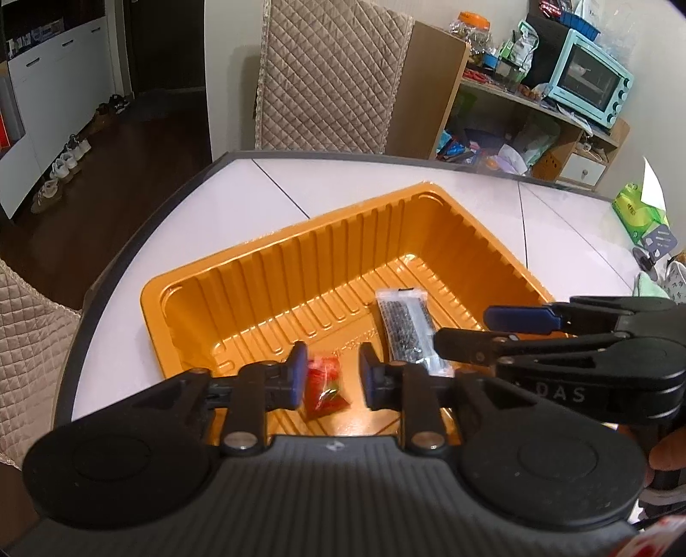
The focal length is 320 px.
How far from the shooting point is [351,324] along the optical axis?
25.9 cm

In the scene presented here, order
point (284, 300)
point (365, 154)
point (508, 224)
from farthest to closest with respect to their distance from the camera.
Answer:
point (365, 154), point (508, 224), point (284, 300)

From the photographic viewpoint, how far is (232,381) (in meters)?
0.090

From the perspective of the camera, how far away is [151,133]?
1.739 m

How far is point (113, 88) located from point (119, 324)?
2.855 m

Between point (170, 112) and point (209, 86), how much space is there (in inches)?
51.08

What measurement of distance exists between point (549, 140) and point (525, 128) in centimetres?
15.1

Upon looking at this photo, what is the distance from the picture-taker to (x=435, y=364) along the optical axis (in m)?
0.220

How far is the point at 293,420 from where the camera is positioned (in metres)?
0.204

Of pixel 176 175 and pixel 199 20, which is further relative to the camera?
pixel 199 20

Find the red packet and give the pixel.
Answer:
(325,386)

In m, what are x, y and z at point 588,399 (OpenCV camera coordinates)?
(0.094, 0.048, 0.084)

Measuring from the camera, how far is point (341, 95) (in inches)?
34.28

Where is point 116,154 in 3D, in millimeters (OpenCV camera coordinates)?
(-1382, -742, 1576)

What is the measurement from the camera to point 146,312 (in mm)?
170

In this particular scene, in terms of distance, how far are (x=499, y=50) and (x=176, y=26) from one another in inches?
90.58

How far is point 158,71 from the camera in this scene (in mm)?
1999
